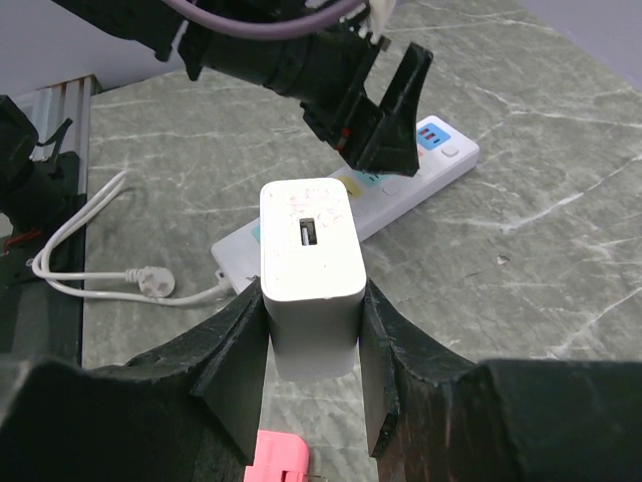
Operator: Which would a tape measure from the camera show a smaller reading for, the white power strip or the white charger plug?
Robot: The white charger plug.
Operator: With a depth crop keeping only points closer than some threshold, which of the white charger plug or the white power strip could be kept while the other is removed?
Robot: The white charger plug.
